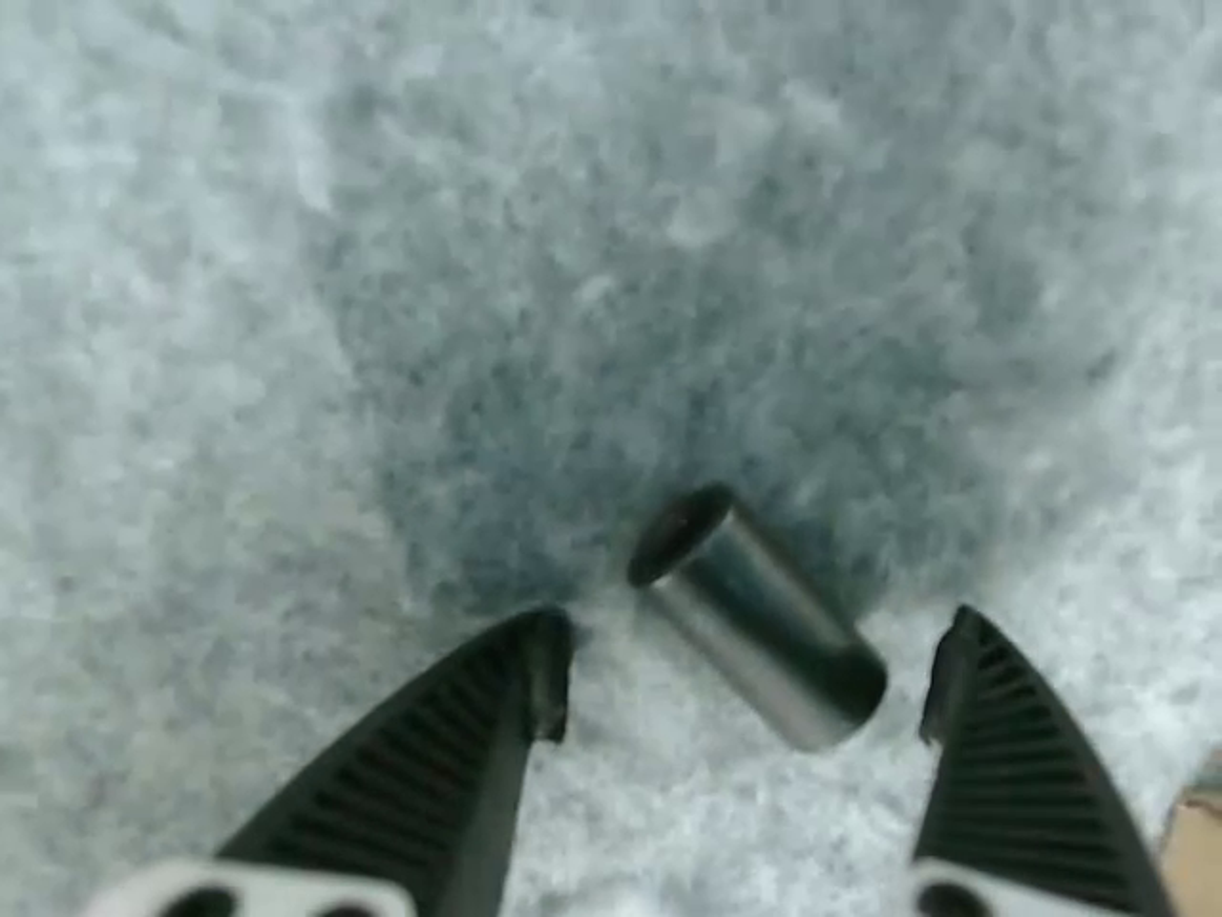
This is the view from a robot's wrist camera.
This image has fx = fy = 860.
The real-world length of the dark metal sleeve comes to approximately 0.04 m.
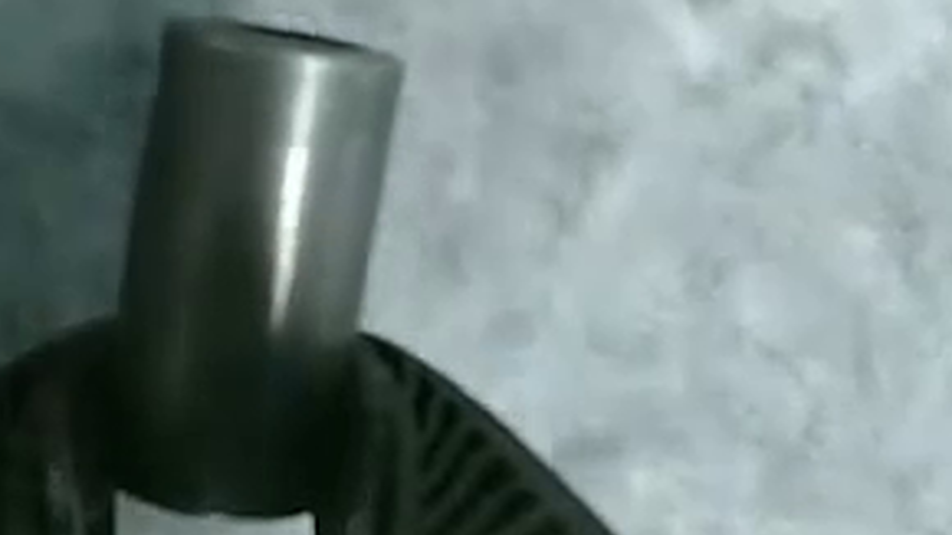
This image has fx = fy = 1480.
The real-world length of the dark grey sleeve comes to approximately 0.04 m.
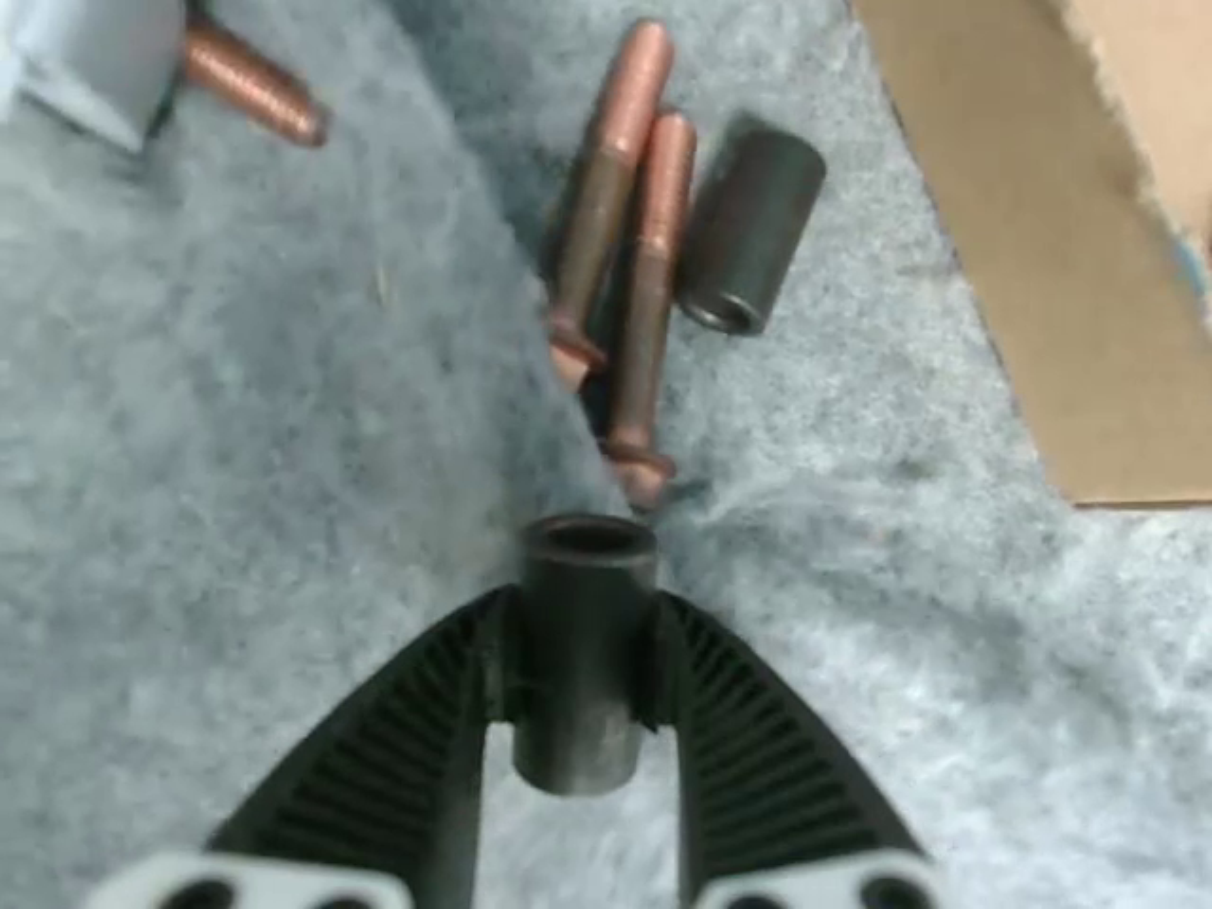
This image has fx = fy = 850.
The real-world length of the loose sleeve comes to approximately 0.04 m.
